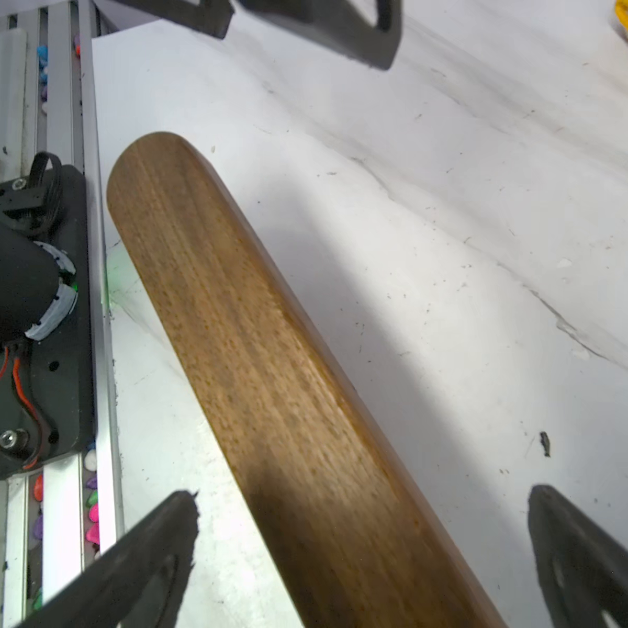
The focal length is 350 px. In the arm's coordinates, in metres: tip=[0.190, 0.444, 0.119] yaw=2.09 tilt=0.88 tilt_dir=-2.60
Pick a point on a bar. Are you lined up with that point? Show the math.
Bar: pixel (275, 381)
Going straight down, the gripper lands at: (360, 504)
Gap right in the picture ~ -0.030 m
Gap up in the picture ~ 0.034 m
Picture right, in the arm's axes = (cos(yaw), sin(yaw)) = (cos(2.09), sin(2.09)) = (-0.496, 0.868)
Picture up, in the arm's axes = (-sin(yaw), cos(yaw)) = (-0.868, -0.496)
Move = gap right * picture right + gap up * picture up = -0.030 * (-0.496, 0.868) + 0.034 * (-0.868, -0.496) = (-0.015, -0.043) m
Target = tip + move = (0.190, 0.444) + (-0.015, -0.043) = (0.175, 0.401) m
Length of the move = sqrt((-0.015)**2 + (-0.043)**2) = 0.046 m
Lined up (within 0.02 m)? 0.046 >= 0.02, so no
